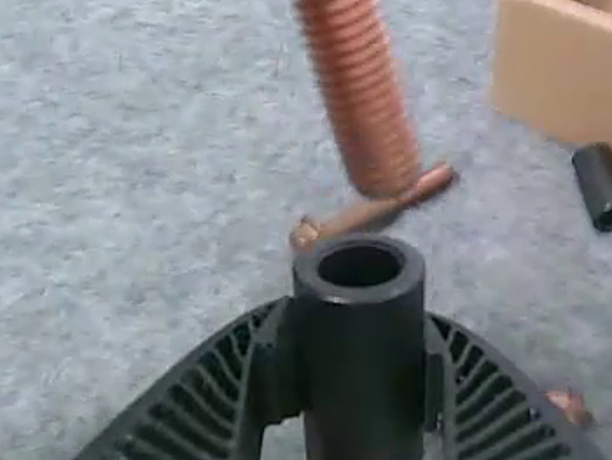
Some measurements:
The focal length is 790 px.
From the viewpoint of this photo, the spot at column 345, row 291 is 11.0 centimeters away.
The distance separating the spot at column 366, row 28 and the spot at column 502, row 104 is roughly 25.2 centimeters.
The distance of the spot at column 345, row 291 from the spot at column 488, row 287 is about 19.6 centimeters.
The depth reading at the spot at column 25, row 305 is 31.7 centimeters.
